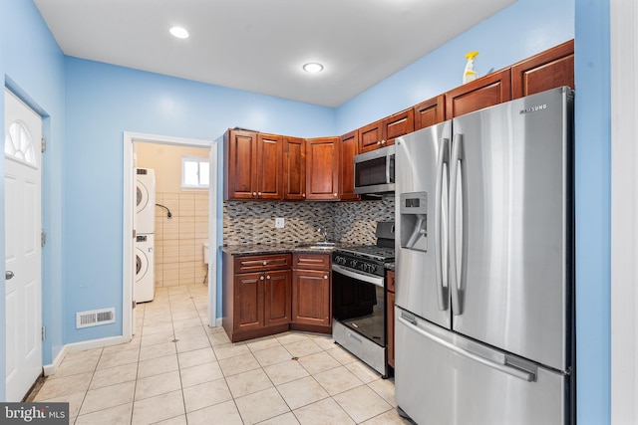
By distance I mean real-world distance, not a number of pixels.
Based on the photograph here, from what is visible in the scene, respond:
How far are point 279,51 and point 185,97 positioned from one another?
129 cm

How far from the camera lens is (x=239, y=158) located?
11.1 ft

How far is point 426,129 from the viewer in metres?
1.85

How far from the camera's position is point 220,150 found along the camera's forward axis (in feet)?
12.0

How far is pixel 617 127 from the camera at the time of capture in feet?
3.17

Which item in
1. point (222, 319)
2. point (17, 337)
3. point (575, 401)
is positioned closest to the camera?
point (575, 401)

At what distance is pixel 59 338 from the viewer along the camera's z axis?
280cm

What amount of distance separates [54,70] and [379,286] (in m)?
3.30

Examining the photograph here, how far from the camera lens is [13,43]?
189cm

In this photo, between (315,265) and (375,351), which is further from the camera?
(315,265)

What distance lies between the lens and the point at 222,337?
10.8 ft

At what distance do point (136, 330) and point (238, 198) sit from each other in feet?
6.15

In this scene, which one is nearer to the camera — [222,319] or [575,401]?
[575,401]

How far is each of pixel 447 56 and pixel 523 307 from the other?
2.27m

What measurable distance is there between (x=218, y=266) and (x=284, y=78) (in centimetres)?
228

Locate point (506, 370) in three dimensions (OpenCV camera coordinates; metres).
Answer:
(0.86, 0.72, 1.43)

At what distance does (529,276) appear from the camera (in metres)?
1.35

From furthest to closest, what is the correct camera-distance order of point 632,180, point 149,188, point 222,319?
point 149,188 > point 222,319 > point 632,180

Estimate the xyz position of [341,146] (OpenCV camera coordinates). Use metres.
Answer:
(0.26, -0.75, 3.56)

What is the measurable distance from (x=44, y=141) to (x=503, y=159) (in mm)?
3312

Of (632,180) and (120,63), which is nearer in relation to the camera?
(632,180)

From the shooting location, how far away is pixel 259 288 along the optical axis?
323 cm

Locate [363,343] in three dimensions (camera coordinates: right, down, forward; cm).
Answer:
(39, 115, 273)
